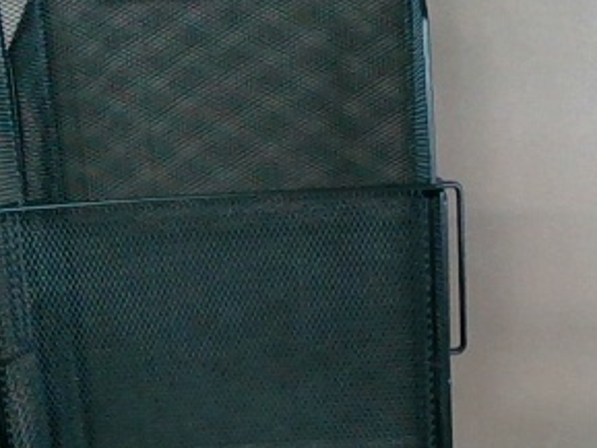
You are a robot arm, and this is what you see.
> Depth reading at point <459, 428> in centimeters? Answer in JSON.
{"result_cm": 55.7}
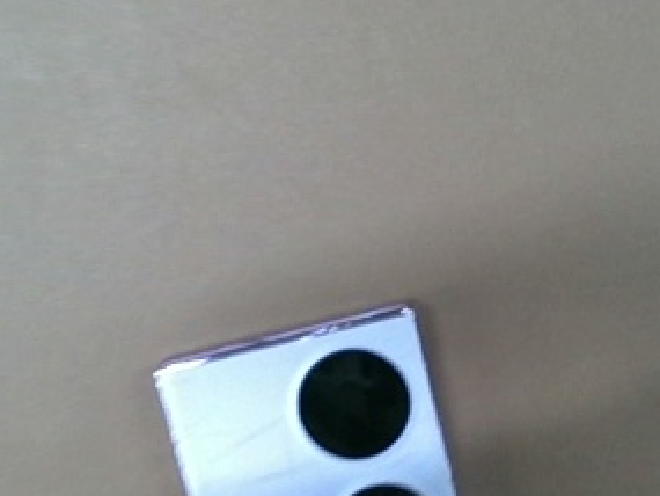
> Depth reading at point <526, 485> in centimeters? Answer in JSON.
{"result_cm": 27.2}
